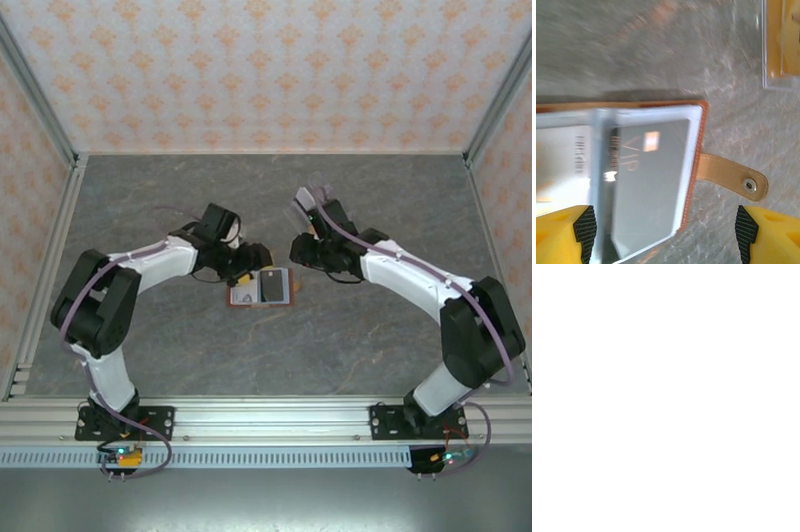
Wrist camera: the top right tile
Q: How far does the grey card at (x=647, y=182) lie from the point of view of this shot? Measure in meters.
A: ~0.141 m
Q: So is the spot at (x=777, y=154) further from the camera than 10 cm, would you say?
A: yep
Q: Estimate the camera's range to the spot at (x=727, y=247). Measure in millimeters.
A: ~285 mm
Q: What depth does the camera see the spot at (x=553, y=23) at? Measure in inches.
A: ~3.6 in
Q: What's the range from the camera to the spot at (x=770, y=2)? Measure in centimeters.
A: ~17.5 cm
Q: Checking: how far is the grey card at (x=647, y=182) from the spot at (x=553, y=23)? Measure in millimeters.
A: ~94 mm
